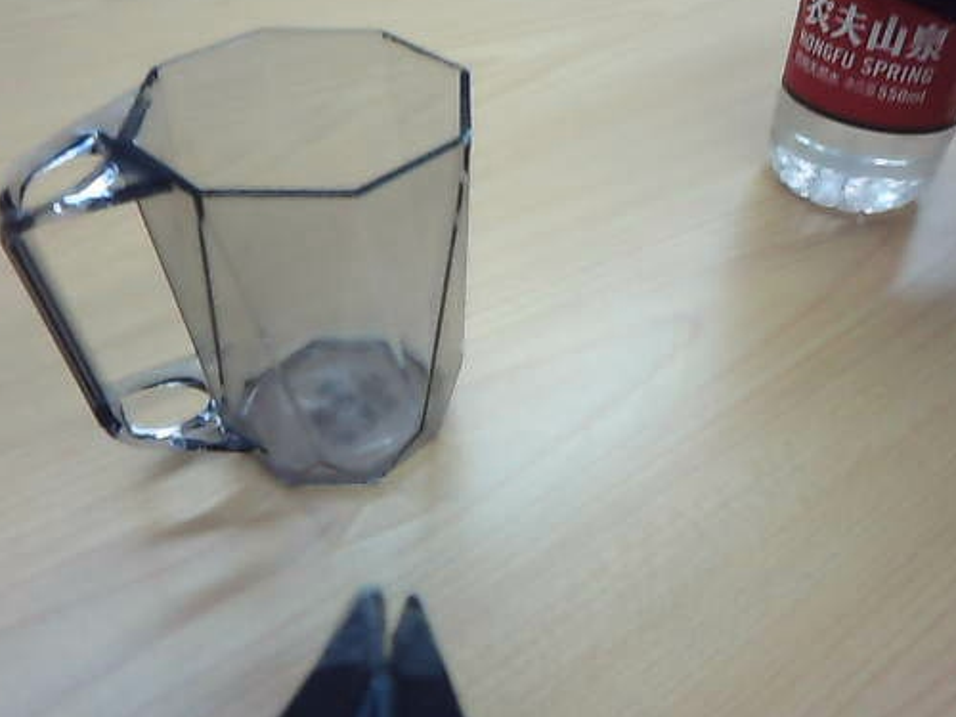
[request] Give the along-axis distance from the fingertip plane to the bottle. Give it in millimetres. Digits only.
[reply] 239
[request] The bottle, left or right of the fingertips, and how much in millimetres?
[reply] right: 148
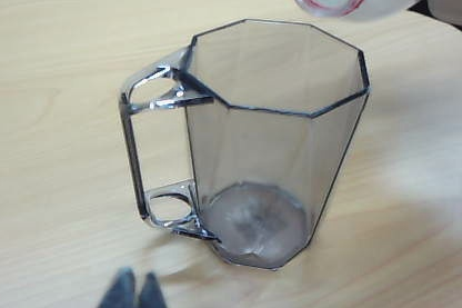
[request] Give the along-axis distance from the fingertip plane to the mug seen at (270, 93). Give it in millimetres. Digits only.
[reply] 159
[request] The mug, left or right of the fingertips, and how much in millimetres?
[reply] right: 50
